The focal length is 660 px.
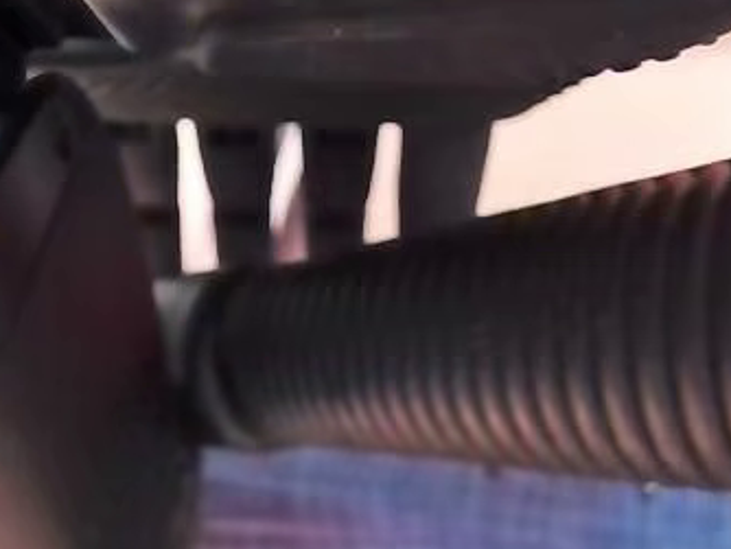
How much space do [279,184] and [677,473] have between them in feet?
0.250

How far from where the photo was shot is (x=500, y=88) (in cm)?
6.8

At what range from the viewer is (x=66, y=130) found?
0.191 ft

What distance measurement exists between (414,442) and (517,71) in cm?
3.8

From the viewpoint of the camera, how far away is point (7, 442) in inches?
2.18

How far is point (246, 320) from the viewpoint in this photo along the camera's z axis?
0.262 ft

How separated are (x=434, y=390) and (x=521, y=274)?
0.046ft

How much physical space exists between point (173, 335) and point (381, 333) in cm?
2.7

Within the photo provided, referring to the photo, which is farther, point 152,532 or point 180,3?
point 152,532

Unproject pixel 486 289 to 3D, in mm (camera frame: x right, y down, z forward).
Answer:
(12, 2, 68)

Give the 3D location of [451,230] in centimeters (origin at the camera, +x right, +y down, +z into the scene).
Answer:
(0.9, -0.5, 7.5)

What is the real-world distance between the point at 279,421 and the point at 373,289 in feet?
0.068

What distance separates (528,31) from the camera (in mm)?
58

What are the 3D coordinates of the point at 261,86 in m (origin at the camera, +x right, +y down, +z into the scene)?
(-0.011, -0.019, 0.068)

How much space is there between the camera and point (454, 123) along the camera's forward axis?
0.084 metres

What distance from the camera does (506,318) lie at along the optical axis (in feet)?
0.216

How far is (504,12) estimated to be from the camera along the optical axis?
0.182 ft

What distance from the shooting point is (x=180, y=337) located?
3.15 inches

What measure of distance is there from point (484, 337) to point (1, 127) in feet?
0.156

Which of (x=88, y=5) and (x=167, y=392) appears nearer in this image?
(x=88, y=5)
